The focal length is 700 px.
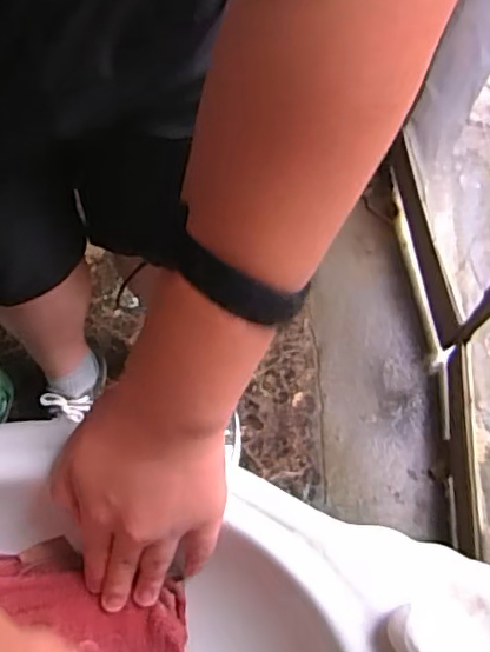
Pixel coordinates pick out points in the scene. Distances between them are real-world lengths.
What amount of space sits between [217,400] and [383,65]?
0.185 metres

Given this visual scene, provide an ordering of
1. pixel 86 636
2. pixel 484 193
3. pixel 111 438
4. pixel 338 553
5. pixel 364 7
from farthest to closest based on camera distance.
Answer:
pixel 484 193 → pixel 86 636 → pixel 338 553 → pixel 111 438 → pixel 364 7

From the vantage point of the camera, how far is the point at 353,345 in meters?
1.265

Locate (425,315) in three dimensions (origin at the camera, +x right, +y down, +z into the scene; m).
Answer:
(0.326, -0.017, 1.282)

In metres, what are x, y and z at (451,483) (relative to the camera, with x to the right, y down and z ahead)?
(0.338, 0.259, 1.156)

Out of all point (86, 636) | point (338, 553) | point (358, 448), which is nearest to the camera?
point (338, 553)

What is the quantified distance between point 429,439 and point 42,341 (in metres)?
0.666

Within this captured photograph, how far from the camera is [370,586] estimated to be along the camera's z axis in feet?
1.426

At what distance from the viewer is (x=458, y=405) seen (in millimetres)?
1185

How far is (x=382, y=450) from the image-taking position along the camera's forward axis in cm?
119.4

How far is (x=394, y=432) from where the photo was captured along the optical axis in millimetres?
1206

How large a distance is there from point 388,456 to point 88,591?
0.782 meters

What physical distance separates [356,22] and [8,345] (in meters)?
1.086

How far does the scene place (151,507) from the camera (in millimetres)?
411

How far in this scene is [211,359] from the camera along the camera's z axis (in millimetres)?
359

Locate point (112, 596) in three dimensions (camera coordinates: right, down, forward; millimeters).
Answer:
(-95, 194, 489)

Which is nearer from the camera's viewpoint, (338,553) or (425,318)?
(338,553)

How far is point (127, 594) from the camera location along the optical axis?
489 millimetres

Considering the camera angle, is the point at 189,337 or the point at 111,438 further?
the point at 111,438

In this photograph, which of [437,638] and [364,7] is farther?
[437,638]

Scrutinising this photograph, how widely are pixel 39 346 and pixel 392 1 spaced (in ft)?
2.700

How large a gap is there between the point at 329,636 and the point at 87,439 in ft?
0.657

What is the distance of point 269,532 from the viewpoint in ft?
1.484
